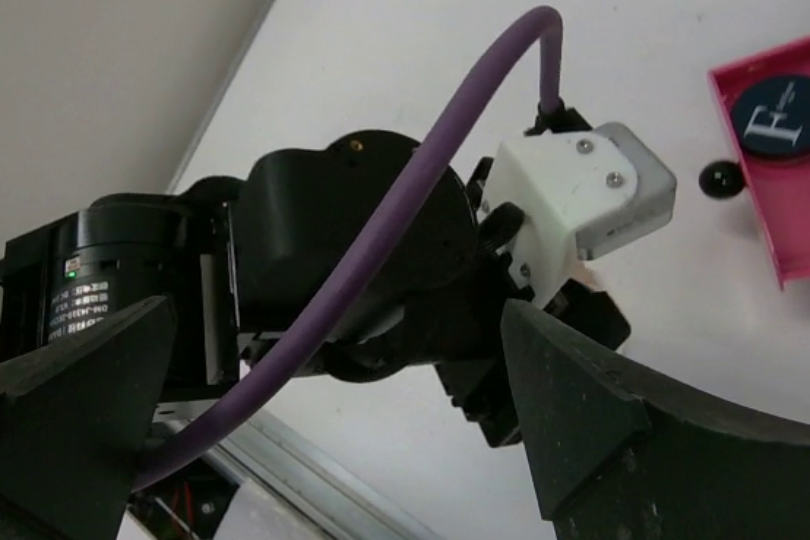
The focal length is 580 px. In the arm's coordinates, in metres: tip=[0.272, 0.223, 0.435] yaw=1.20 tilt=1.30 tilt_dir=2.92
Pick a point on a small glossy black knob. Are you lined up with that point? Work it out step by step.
Small glossy black knob: at (720, 180)
Going straight down, the gripper lands at: (589, 428)
Error right in the image ≈ 0.128 m
Error up in the image ≈ 0.161 m
Image right, in the arm's axes = (cos(yaw), sin(yaw)) = (cos(1.20), sin(1.20)) = (0.362, 0.932)
Image up, in the arm's axes = (-sin(yaw), cos(yaw)) = (-0.932, 0.362)
Move = error right × image right + error up × image up = 0.128 × (0.362, 0.932) + 0.161 × (-0.932, 0.362) = (-0.104, 0.178) m
Goal = tip + move = (0.272, 0.223) + (-0.104, 0.178) = (0.168, 0.401) m
Distance to move = √((-0.104)² + 0.178²) = 0.206 m
Lined up (within 0.02 m)? 0.206 ≥ 0.02, so no
